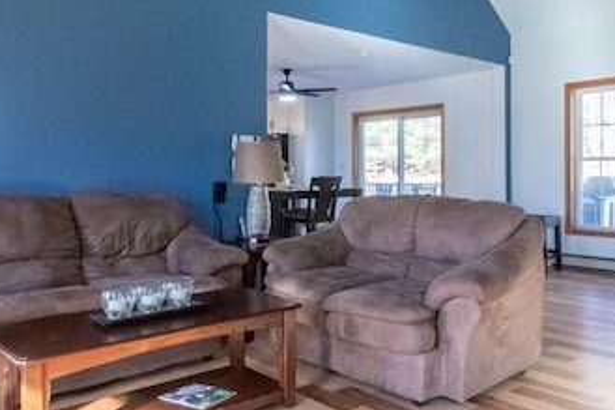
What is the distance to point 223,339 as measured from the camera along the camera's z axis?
3.77 meters

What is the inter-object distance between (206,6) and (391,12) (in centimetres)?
195

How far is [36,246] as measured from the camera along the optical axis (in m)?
3.66

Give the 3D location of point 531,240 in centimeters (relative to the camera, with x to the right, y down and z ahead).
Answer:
(124, 20, 317)

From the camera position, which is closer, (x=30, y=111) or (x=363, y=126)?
(x=30, y=111)

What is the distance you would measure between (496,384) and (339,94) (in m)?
7.05

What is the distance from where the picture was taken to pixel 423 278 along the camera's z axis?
139 inches

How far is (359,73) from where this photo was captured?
7602 mm

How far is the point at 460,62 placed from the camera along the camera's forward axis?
6.88 m

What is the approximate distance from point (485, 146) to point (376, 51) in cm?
218

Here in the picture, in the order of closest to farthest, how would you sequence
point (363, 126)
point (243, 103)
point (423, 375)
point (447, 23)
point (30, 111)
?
point (423, 375)
point (30, 111)
point (243, 103)
point (447, 23)
point (363, 126)

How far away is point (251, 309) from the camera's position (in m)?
2.81

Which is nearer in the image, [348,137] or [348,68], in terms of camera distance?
[348,68]

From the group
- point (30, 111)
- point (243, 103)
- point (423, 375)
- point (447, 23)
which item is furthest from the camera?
point (447, 23)

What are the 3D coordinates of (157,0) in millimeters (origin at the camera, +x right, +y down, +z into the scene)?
(-1049, -1467, 4443)

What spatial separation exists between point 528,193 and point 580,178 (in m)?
0.67

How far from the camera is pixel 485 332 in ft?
9.41

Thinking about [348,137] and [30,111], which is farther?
[348,137]

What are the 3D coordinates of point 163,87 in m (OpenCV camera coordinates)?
(-1.03, -0.87, 4.54)

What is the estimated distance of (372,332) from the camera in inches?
117

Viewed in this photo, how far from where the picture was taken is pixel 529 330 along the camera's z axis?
3.18m

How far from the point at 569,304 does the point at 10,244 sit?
407cm

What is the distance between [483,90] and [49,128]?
5213 mm
